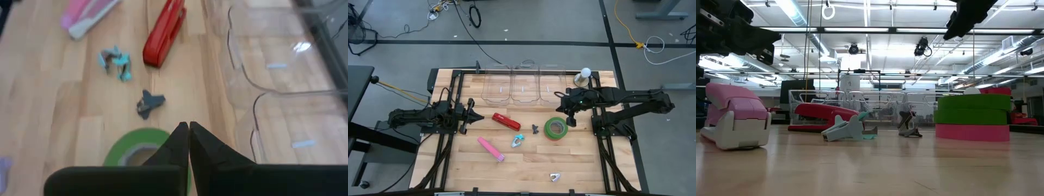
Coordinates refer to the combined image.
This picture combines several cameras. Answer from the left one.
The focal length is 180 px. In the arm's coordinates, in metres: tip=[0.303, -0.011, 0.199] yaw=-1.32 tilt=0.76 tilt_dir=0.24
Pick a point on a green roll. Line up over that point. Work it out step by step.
Green roll: at (135, 150)
Going straight down, the gripper lands at: (177, 158)
Error right in the picture ~ -0.065 m
Error up in the picture ~ 0.007 m
Picture right, in the arm's axes = (cos(yaw), sin(yaw)) = (cos(-1.32), sin(-1.32)) = (0.248, -0.969)
Picture up, in the arm's axes = (-sin(yaw), cos(yaw)) = (0.969, 0.248)
Move = error right * picture right + error up * picture up = -0.065 * (0.248, -0.969) + 0.007 * (0.969, 0.248) = (-0.009, 0.065) m
New position = tip + move = (0.303, -0.011) + (-0.009, 0.065) = (0.294, 0.054) m
Distance to move = sqrt((-0.009)**2 + 0.065**2) = 0.066 m
Lined up before the move (within 0.02 m)? 0.066 >= 0.02, so no
